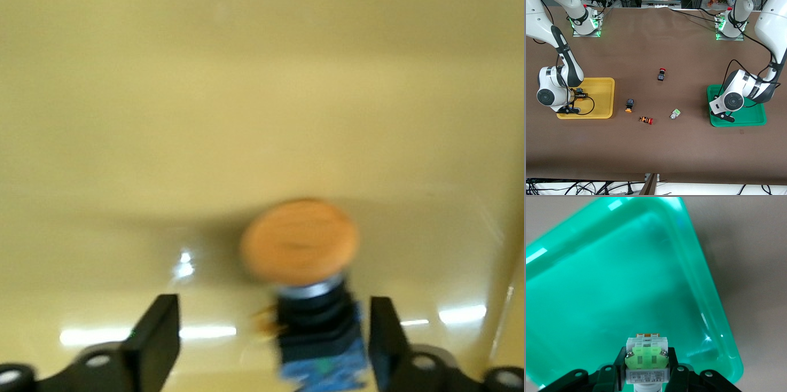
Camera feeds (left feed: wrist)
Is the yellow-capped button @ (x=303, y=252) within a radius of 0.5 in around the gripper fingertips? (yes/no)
no
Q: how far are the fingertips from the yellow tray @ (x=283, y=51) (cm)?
10 cm
